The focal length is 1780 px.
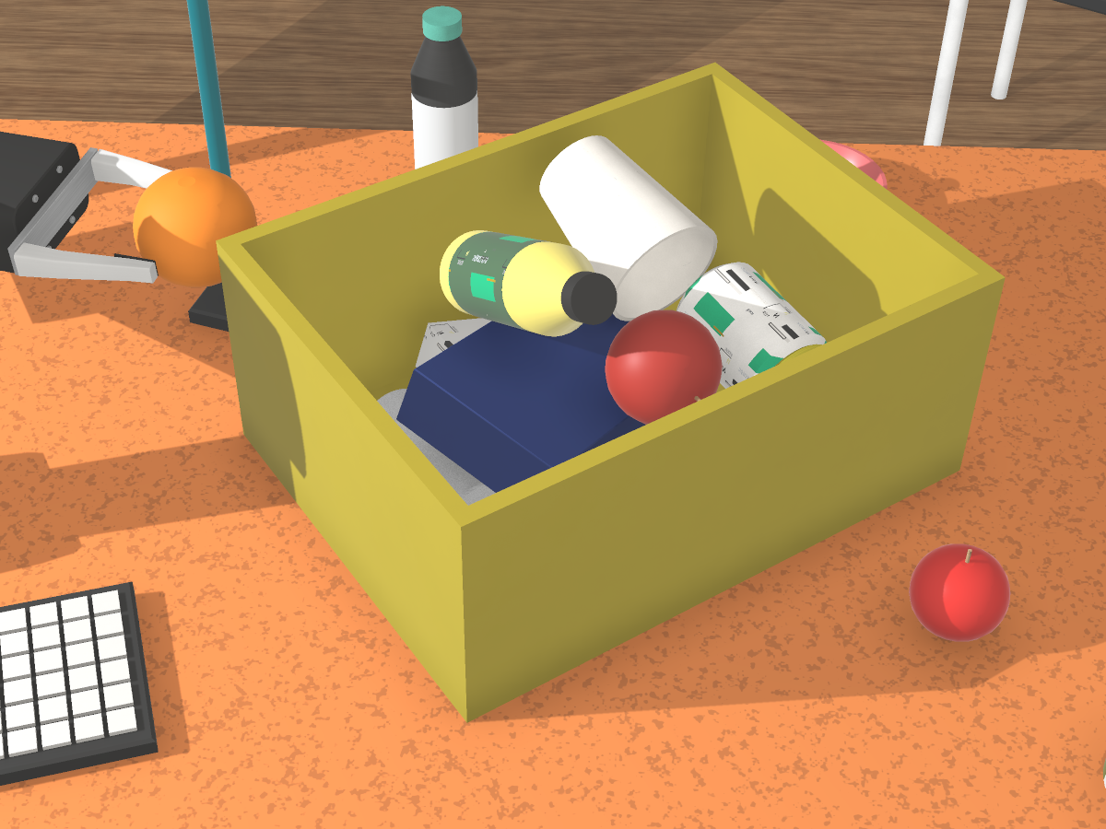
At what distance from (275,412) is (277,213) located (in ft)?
1.060

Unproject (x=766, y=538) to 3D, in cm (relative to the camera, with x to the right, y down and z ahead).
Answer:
(13.7, 7.9, 114.3)

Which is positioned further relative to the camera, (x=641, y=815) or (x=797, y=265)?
(x=797, y=265)

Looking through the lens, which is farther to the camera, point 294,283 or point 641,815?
point 294,283

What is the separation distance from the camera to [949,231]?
1.439 meters

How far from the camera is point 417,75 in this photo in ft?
4.528

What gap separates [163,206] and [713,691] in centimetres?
46.3

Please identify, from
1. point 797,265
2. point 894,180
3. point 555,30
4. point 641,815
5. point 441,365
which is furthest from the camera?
point 555,30

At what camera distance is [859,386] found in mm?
1099

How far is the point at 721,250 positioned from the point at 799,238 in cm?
10.6

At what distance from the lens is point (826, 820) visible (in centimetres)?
102.3

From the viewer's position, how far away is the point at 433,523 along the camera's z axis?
0.990 metres

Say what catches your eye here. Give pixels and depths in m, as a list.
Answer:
- bottle (524, 283): 1.053 m

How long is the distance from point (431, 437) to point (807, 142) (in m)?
0.344

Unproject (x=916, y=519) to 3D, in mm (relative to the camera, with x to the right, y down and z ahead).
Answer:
(245, 70, 1201)

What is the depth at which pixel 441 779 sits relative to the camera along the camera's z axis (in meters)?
1.041

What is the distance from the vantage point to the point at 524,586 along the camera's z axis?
102.2 centimetres

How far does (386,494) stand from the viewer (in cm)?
103.9
